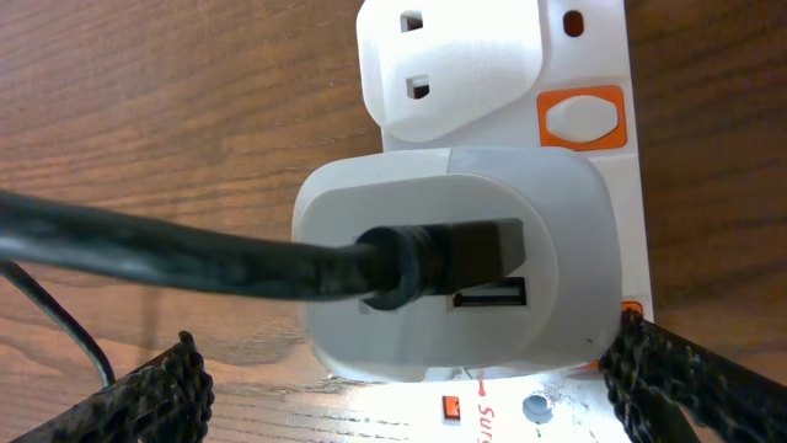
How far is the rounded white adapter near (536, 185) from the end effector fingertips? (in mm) 54 millimetres
